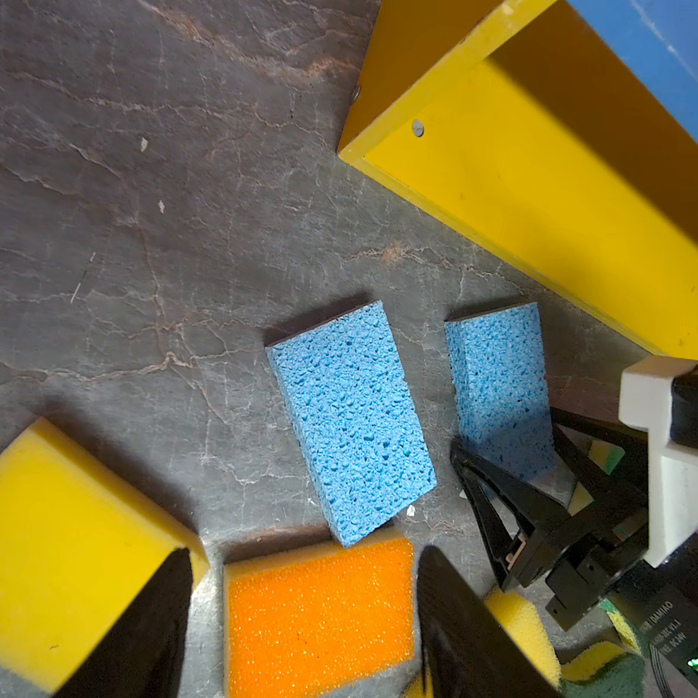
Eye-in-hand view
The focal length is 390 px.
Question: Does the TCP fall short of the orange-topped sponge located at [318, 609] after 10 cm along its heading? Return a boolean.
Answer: False

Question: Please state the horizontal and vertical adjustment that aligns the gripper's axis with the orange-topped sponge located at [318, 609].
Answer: Right by 1.0 cm / down by 13.3 cm

